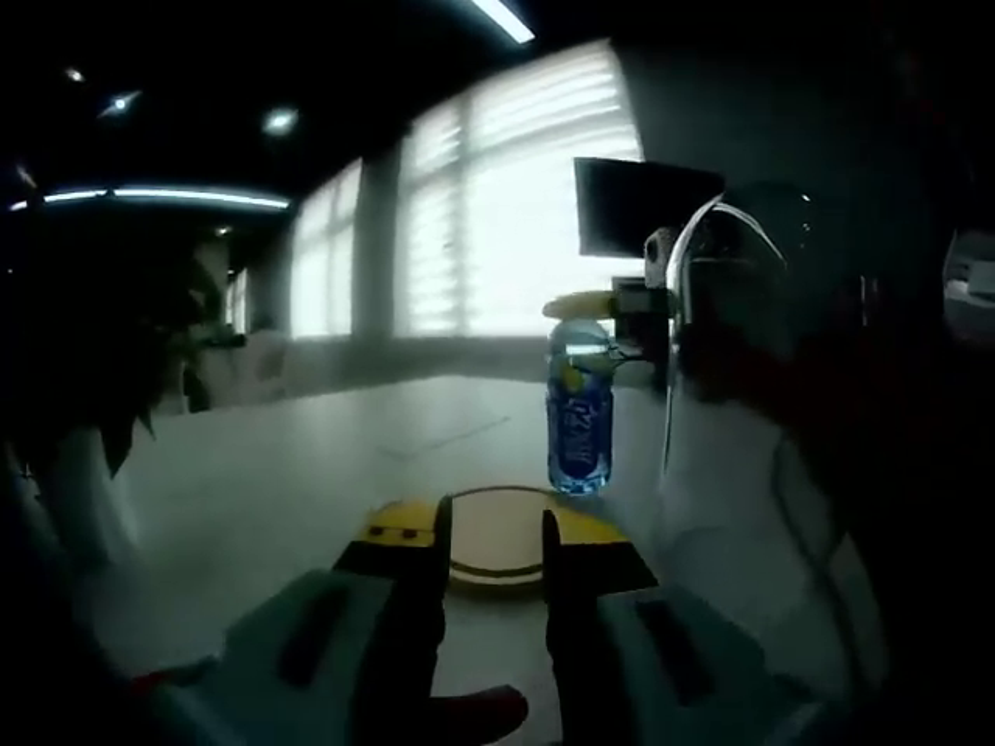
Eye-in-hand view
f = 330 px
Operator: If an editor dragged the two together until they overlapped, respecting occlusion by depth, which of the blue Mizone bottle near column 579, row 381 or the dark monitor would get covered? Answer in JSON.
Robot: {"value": "the dark monitor"}
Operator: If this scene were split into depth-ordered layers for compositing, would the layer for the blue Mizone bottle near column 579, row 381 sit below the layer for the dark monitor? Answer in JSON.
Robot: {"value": "no"}
